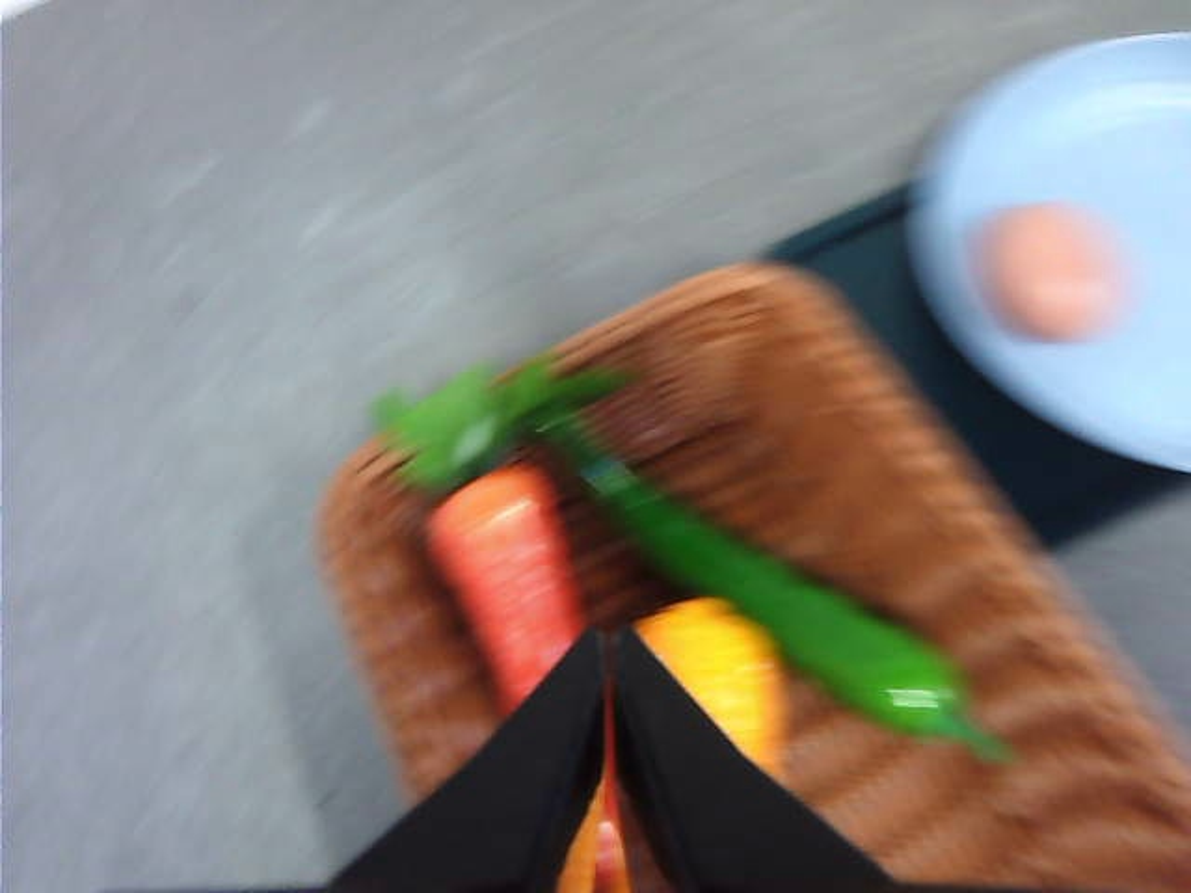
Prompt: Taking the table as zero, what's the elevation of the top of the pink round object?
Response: Measured up from the table, the highest point of the pink round object is at 3.3 centimeters.

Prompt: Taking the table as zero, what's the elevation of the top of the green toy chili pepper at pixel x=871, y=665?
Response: Measured up from the table, the highest point of the green toy chili pepper at pixel x=871, y=665 is at 6.0 centimeters.

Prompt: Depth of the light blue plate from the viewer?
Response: Relative to the camera, the light blue plate sits at a depth of 37.6 centimeters.

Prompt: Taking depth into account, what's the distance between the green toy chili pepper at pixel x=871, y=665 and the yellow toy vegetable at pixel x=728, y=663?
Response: The 3D distance between the green toy chili pepper at pixel x=871, y=665 and the yellow toy vegetable at pixel x=728, y=663 comes to 4.4 centimeters.

